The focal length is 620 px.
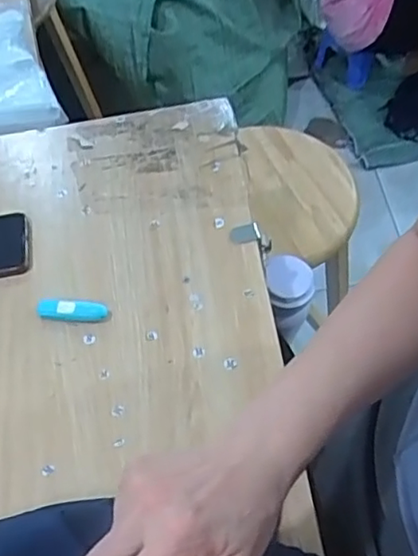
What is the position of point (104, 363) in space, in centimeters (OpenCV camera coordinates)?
(-9.7, 8.0, 57.1)

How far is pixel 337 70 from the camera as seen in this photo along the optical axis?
6.248 ft

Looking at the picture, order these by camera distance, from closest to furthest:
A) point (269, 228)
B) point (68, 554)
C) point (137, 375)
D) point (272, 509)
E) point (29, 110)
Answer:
point (272, 509)
point (68, 554)
point (137, 375)
point (29, 110)
point (269, 228)

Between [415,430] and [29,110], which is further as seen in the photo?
[29,110]

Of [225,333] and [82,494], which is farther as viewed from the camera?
[225,333]

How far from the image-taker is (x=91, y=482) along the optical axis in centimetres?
49.3

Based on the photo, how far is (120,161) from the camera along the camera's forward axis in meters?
0.72

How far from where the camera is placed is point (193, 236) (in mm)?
647

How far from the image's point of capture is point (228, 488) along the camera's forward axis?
0.30m

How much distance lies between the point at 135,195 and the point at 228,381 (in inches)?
9.61

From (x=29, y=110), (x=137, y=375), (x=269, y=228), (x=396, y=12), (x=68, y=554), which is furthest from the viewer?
(x=396, y=12)

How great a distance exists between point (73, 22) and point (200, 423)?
3.961 ft

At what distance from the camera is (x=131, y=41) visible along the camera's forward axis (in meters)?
1.50

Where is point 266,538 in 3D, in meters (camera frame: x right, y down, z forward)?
(0.030, 0.135, 0.308)

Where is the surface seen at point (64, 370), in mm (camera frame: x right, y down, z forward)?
(-135, 87, 569)

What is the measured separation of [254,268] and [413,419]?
236 millimetres

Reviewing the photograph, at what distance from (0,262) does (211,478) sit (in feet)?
1.32

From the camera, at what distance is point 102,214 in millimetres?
678

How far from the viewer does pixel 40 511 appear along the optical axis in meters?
0.46

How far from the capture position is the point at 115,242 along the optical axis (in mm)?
653

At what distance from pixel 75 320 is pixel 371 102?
4.768ft

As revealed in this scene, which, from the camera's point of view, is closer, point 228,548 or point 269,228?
point 228,548

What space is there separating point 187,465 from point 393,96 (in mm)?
1684
